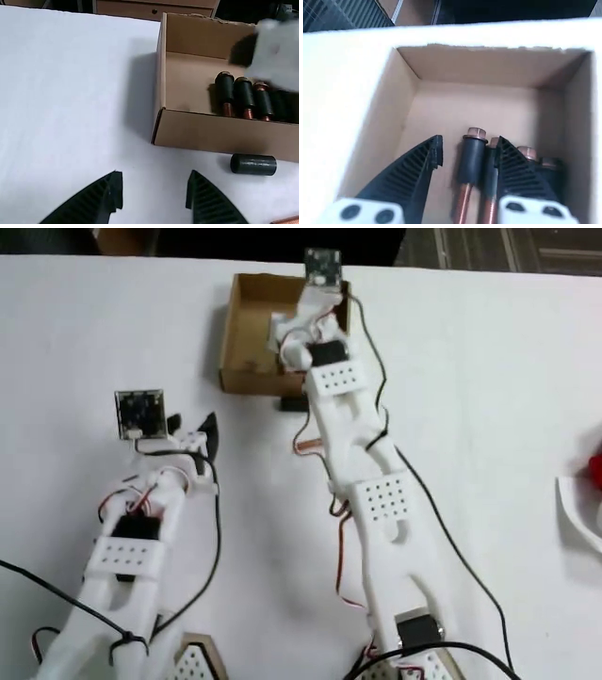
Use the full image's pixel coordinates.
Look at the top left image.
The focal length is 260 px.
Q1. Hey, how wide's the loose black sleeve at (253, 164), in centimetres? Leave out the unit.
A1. 1.8

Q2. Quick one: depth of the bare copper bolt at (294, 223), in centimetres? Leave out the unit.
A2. 20.8

